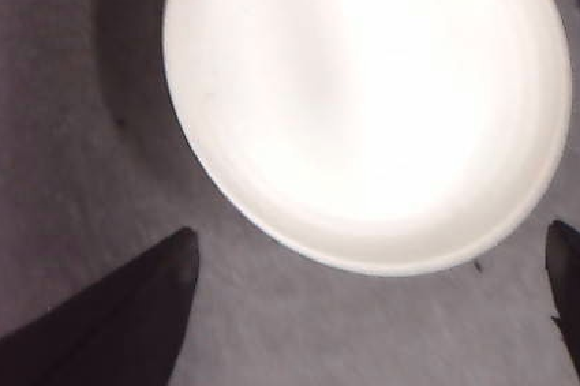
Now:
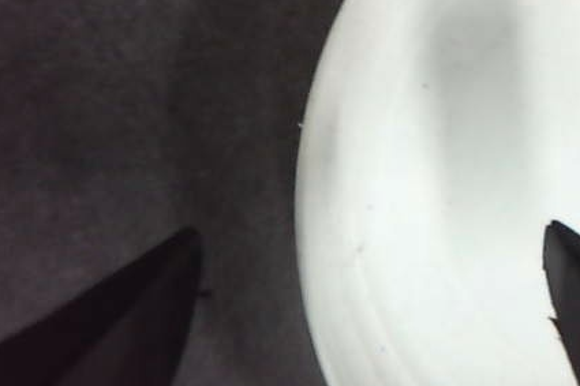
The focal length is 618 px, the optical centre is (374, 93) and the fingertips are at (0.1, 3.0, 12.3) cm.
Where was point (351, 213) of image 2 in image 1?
[203, 71]
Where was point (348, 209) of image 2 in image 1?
[201, 64]
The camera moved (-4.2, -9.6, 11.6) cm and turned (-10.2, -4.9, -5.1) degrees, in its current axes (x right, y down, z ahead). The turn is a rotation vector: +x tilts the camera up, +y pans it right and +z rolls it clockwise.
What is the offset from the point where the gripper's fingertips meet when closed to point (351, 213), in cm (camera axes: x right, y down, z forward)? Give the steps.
Same point in image 1: (203, 71)
Lens distortion: small
With the camera's turn undone = (203, 71) rotated by (10.2, 4.9, 5.1) degrees = (263, -52)
Shift in y = -52 - 213 = -265 px
Pixels from centre = -52 - 93 = -145 px
Depth = (focal length × move down - pixels from centre × move ahead) / shift = (618 × (-9.6) - (-145) × 11.6) / (-265) = (-5932.8 - (-1682)) / (-265) = -4250.8 / (-265) = 16.0 cm
Right of the camera = (x - centre x) × depth / focal length = (351 - 374) × 16.0 / 618 = -0.6 cm
Down from the camera = (y - centre y) × depth / focal length = (213 - 93) × 16.0 / 618 = 3.1 cm
Offset = (right, down, depth) - fingertips = (-0.6, 3.1, 16.0) - (0.1, 3.0, 12.3) = (-0.7, 0.1, 3.7) cm
Between the fingers? no
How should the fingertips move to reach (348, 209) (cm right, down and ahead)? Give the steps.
Same point in image 1: (201, 64)
Lens distortion: small
With the camera's turn undone = (201, 64) rotated by (10.2, 4.9, 5.1) degrees = (261, -60)
Shift in y = -60 - 209 = -269 px
Pixels from centre = -60 - 93 = -153 px
Depth = (focal length × move down - pixels from centre × move ahead) / shift = (618 × (-9.6) - (-153) × 11.6) / (-269) = (-5932.8 - (-1774.8)) / (-269) = -4158 / (-269) = 15.5 cm
Right of the camera = (x - centre x) × depth / focal length = (348 - 374) × 15.5 / 618 = -0.7 cm
Down from the camera = (y - centre y) × depth / focal length = (209 - 93) × 15.5 / 618 = 2.9 cm
Offset = (right, down, depth) - fingertips = (-0.7, 2.9, 15.5) - (0.1, 3.0, 12.3) = (-0.8, -0.1, 3.2) cm
Between the fingers? no
